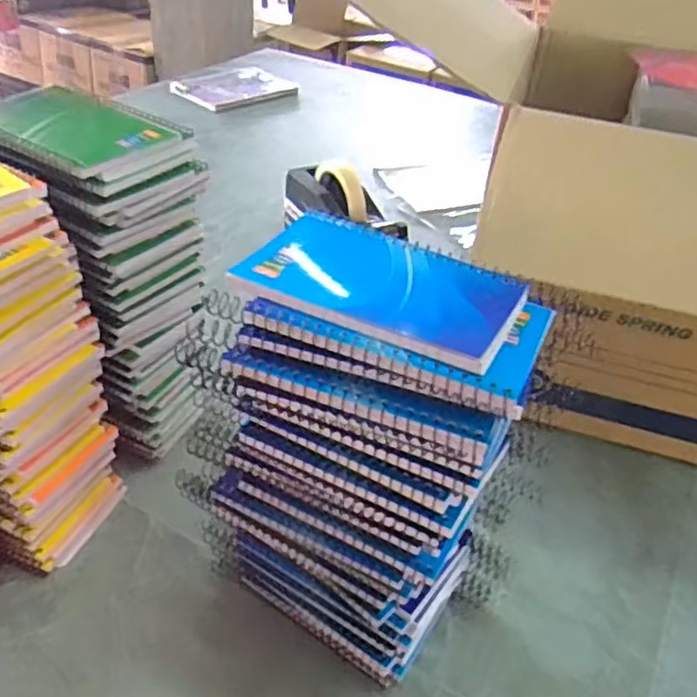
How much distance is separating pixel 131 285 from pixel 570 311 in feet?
1.194

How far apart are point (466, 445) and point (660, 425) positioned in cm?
40.8

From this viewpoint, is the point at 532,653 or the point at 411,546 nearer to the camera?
the point at 411,546

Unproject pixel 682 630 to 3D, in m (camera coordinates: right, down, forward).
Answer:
(0.247, 0.209, 0.489)

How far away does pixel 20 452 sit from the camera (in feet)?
1.413

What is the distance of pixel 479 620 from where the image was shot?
0.480 meters

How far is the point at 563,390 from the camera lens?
61.7cm

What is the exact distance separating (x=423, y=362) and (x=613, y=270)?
277mm

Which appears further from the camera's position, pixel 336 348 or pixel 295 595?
pixel 295 595

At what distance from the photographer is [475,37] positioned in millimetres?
718

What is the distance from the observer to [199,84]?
144.0cm

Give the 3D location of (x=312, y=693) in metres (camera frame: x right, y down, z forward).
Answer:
(-0.023, 0.224, 0.429)

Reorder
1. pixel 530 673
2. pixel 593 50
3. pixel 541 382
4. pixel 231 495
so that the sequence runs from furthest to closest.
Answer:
1. pixel 593 50
2. pixel 541 382
3. pixel 530 673
4. pixel 231 495

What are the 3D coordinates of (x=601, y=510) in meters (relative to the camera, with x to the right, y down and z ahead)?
(0.216, 0.138, 0.564)

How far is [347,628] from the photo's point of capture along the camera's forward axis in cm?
42.9

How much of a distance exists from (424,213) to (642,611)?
27.28 inches

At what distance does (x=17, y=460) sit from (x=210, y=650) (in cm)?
18.2

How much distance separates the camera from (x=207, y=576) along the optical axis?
49.5 centimetres

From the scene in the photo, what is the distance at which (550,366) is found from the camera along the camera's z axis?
611mm

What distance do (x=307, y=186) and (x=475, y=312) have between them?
580 millimetres

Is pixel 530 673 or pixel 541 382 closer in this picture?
pixel 530 673

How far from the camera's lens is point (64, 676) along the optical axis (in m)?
0.430

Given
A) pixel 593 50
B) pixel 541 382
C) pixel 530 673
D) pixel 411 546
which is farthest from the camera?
pixel 593 50
